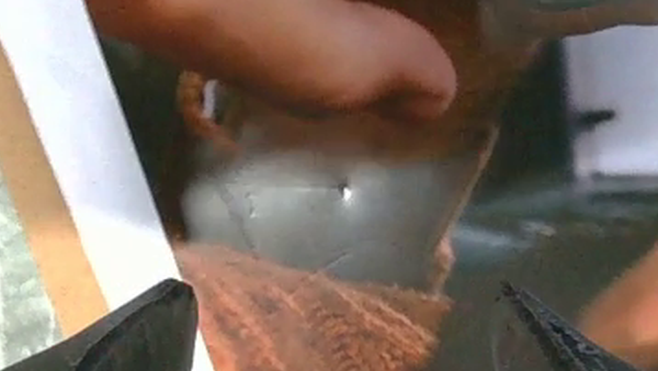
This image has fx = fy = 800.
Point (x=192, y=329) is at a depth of 15.1 cm.
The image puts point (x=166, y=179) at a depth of 16.0 cm.
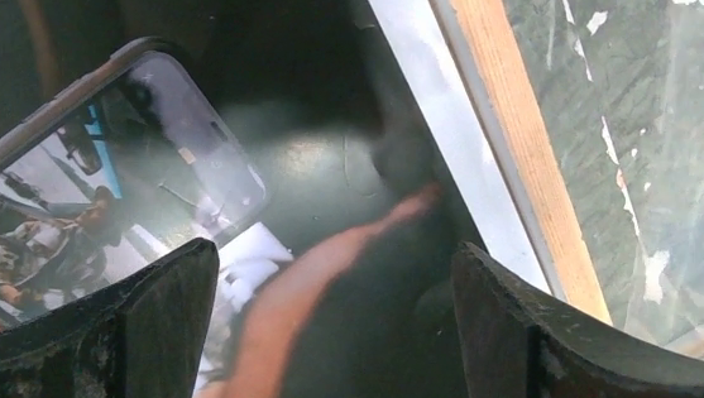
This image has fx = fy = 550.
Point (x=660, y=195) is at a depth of 23.7 cm.
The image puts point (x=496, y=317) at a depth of 10.1 cm.
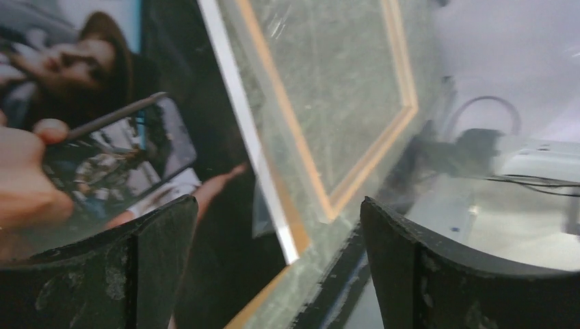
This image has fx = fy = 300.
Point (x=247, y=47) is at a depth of 31.6 cm.
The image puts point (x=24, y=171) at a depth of 19.3 cm.
